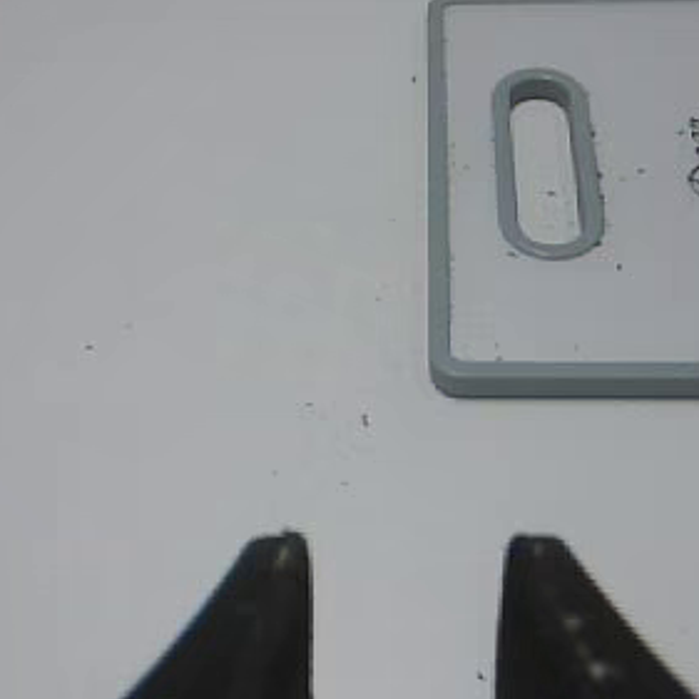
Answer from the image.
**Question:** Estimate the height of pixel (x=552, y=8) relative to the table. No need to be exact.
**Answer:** 0 cm

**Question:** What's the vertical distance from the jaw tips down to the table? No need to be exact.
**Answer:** 23 cm

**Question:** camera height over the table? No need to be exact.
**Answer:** 35 cm

